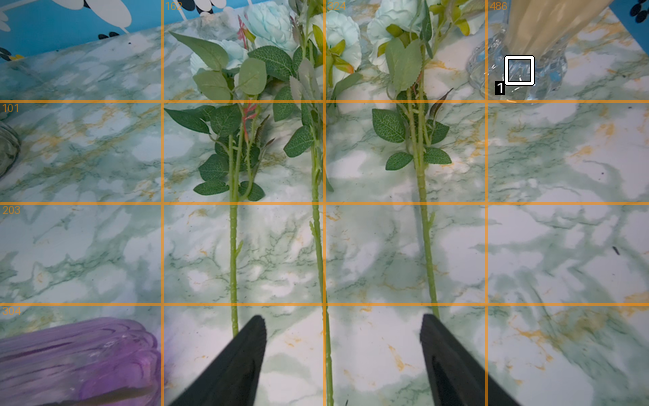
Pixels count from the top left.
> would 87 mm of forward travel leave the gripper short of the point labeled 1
yes
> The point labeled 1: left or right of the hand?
right
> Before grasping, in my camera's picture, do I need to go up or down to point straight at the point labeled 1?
up
